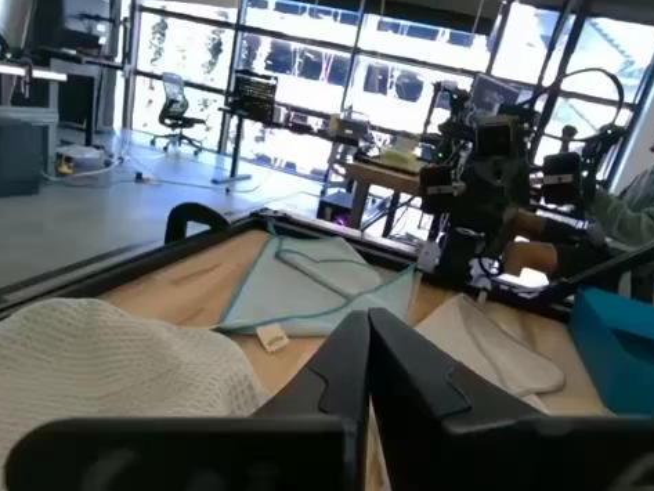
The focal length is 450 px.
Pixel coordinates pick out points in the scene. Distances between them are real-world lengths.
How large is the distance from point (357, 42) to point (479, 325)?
4.119 m

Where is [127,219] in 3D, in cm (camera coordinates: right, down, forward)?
(-143.7, -19.0, 321.2)

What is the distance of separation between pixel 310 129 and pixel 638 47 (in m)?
2.905

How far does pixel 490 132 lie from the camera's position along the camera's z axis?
0.562 meters

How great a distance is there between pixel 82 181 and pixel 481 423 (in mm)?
4344

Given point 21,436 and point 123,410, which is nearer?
point 21,436

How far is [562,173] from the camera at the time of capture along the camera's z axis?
21.37 inches

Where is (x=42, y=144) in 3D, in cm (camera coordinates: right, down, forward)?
(-208.6, -73.9, 324.2)

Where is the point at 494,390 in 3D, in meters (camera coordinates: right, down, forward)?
(0.024, 0.021, 0.065)

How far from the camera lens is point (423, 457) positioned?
0.065m

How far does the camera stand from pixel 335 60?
4.260 meters

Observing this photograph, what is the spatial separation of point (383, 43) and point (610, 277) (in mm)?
3976

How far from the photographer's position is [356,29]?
13.727 feet

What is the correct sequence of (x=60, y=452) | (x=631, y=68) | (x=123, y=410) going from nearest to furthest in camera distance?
(x=60, y=452)
(x=123, y=410)
(x=631, y=68)

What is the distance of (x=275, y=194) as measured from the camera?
4.400 metres

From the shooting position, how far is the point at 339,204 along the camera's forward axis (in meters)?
2.927

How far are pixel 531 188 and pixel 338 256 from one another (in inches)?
11.99

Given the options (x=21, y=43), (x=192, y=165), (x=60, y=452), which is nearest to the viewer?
(x=60, y=452)

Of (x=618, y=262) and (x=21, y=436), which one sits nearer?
(x=21, y=436)

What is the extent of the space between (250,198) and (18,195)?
1.809m

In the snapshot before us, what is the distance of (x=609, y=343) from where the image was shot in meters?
0.526

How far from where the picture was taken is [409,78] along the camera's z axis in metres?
4.172

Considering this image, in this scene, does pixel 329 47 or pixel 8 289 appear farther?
pixel 329 47
